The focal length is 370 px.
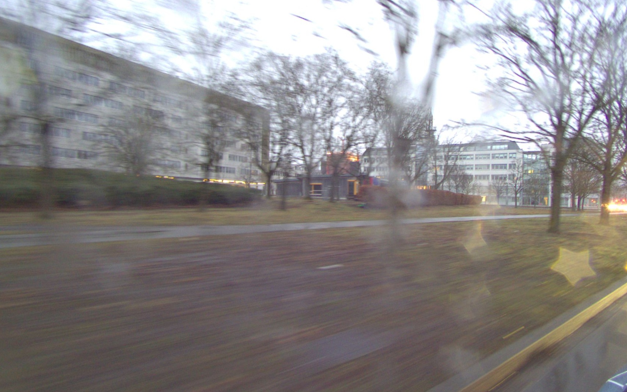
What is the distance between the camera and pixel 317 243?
9.22m

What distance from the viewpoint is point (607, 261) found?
25.6 ft

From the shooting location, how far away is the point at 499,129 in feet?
55.6

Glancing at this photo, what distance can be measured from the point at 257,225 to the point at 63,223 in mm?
6293

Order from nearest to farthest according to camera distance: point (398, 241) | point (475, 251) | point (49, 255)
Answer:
point (49, 255) < point (475, 251) < point (398, 241)

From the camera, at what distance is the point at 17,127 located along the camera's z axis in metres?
20.5

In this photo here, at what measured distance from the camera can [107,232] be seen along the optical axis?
396 inches

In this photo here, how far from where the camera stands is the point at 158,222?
1324 centimetres

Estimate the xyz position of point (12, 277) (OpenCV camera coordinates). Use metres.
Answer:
(-4.33, 1.12, 5.41)

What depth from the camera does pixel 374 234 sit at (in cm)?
1122

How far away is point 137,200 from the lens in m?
23.5

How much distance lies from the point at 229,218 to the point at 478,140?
40.2 feet

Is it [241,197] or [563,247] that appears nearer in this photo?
[563,247]

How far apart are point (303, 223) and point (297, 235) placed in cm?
421

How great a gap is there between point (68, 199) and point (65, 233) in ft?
39.9

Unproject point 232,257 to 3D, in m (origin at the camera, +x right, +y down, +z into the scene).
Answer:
(-1.56, 1.15, 7.15)

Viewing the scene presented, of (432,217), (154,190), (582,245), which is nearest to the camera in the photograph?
(582,245)

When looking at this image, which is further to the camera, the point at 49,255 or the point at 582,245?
the point at 582,245

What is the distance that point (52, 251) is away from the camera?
23.4 feet

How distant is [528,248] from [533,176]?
72038 mm

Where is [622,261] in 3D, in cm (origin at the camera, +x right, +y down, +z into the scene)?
(673, 137, 777)

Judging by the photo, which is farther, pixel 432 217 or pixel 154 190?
pixel 154 190

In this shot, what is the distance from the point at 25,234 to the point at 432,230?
39.9 feet
